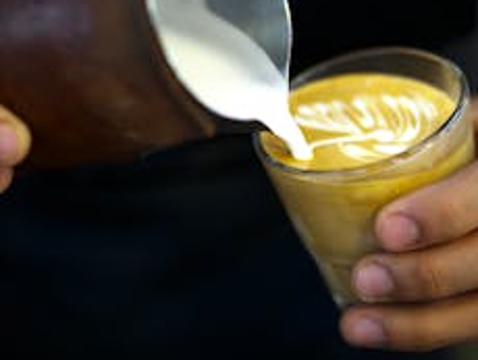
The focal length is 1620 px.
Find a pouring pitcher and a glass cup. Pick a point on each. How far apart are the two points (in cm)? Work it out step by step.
Pouring pitcher: pixel (100, 13), depth ≈ 48.2 cm
Glass cup: pixel (370, 182), depth ≈ 56.3 cm
Difference across the image ≈ 9.8 cm
Depth difference = 56.3 − 48.2 = 8.1 cm
Straight-line distance = √(difference across the image² + depth difference²) = √(9.8² + 8.1²) = 12.7 cm
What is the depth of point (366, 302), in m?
0.589
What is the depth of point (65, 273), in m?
0.761
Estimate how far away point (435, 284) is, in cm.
56.2
